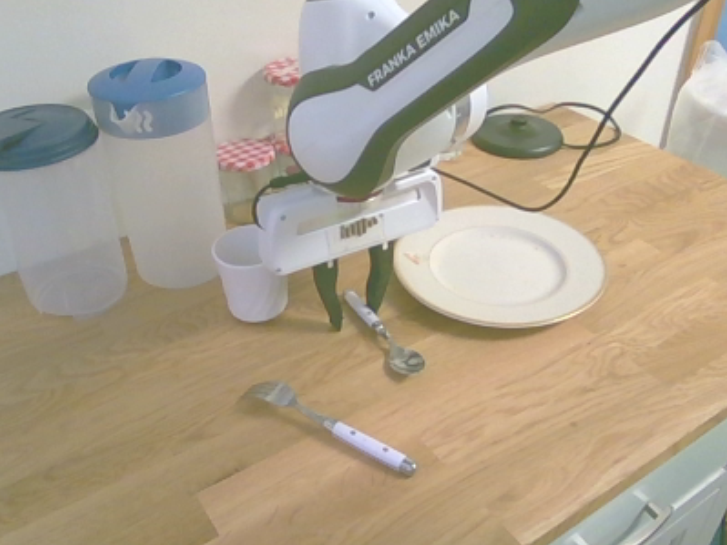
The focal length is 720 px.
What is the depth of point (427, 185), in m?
0.734
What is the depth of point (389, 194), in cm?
72.3
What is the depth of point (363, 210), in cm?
71.7
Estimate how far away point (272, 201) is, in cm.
67.2
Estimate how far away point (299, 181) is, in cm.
67.4
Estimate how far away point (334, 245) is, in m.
0.716
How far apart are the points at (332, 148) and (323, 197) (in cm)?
16.9
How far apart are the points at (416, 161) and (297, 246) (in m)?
0.182
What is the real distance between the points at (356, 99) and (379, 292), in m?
0.327
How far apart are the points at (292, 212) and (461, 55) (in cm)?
27.7
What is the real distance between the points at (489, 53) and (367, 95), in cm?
9.5
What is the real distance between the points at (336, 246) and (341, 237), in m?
0.011
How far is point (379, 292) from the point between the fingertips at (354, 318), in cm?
4.3
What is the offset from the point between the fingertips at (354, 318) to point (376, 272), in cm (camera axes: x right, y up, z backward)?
2.4, 5.0, 3.3
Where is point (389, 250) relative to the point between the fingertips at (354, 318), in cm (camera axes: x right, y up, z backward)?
3.8, 7.4, 3.9
